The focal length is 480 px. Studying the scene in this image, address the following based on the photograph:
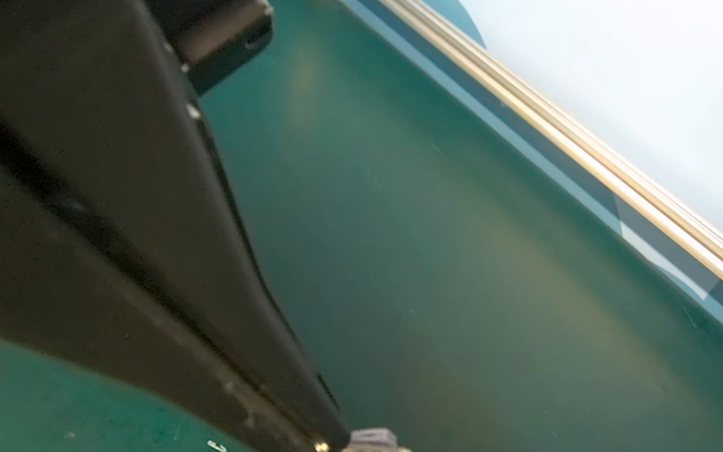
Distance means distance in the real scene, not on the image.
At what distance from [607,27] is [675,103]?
11.9 centimetres

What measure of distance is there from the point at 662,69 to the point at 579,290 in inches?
10.25

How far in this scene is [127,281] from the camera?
74mm

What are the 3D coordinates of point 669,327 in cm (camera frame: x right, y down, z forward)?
(34.1, 10.6, 47.9)

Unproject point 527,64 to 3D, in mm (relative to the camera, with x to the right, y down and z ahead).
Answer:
(233, -211, 633)

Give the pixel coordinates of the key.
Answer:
(378,434)

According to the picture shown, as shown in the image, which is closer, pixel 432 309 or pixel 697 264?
pixel 432 309

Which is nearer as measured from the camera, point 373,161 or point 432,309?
point 432,309

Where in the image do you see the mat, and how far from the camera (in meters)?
(493, 234), 0.518 meters

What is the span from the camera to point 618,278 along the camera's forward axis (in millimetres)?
516

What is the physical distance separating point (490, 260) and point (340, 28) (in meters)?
0.474

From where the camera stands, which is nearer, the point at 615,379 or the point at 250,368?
the point at 250,368

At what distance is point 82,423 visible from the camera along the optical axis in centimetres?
31.1

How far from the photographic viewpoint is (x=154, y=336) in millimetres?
76

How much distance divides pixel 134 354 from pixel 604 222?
2.044 feet

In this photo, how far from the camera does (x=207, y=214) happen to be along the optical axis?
0.243ft

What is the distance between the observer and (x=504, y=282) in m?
0.470

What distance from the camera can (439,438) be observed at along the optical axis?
34.5 cm

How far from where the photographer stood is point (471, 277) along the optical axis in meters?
0.464
